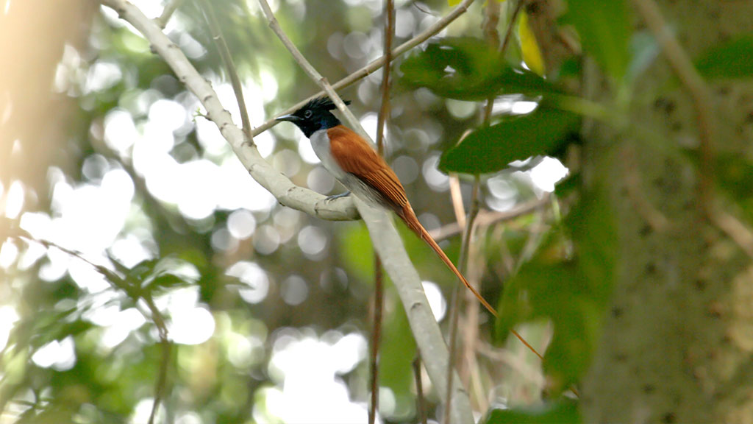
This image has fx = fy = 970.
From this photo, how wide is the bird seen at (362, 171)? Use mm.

about 50 millimetres

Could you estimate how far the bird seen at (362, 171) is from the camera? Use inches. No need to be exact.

about 29 inches

